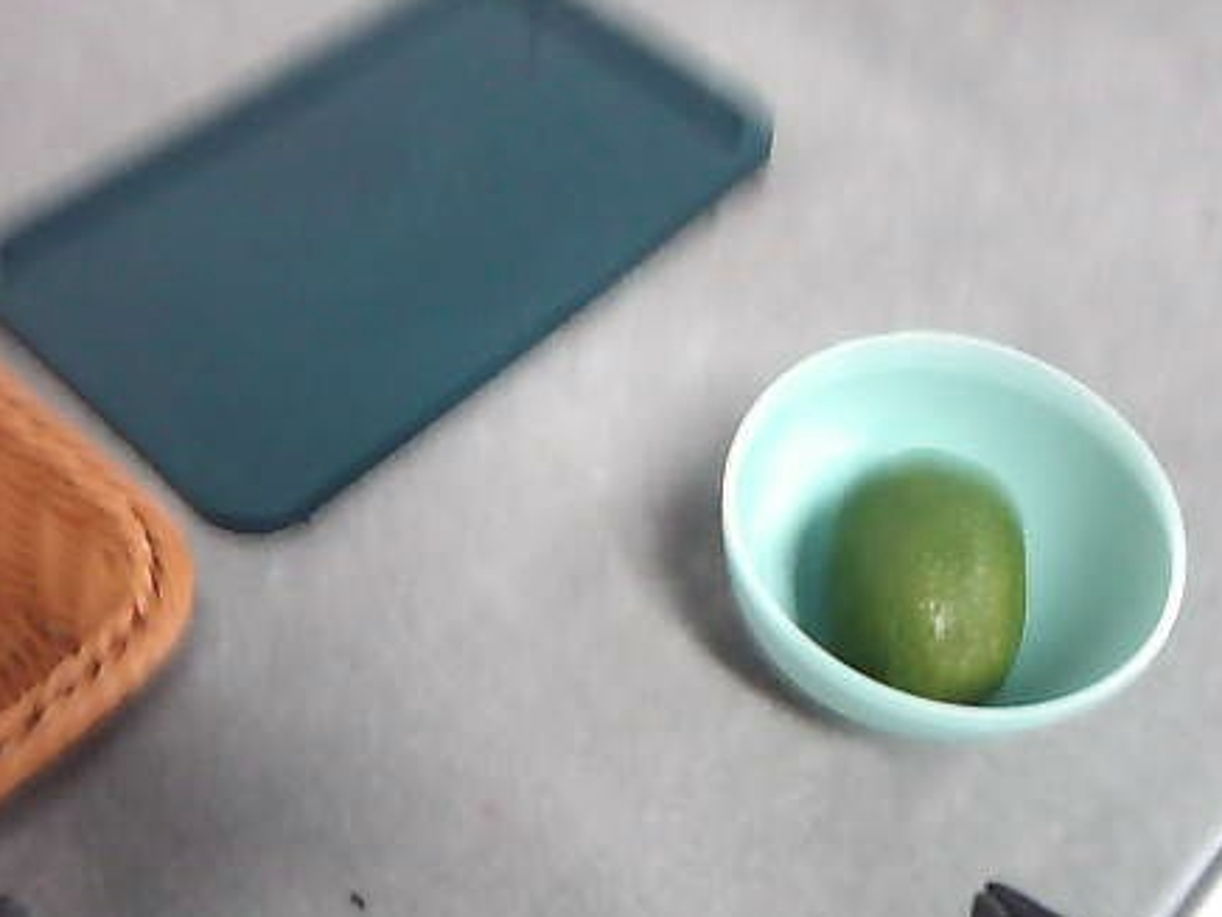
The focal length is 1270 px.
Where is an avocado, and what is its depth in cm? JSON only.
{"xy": [934, 576], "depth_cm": 34.4}
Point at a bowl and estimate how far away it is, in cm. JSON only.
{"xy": [791, 452], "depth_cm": 40.5}
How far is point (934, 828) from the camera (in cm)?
35.8
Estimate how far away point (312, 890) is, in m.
0.342
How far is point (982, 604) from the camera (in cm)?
34.1
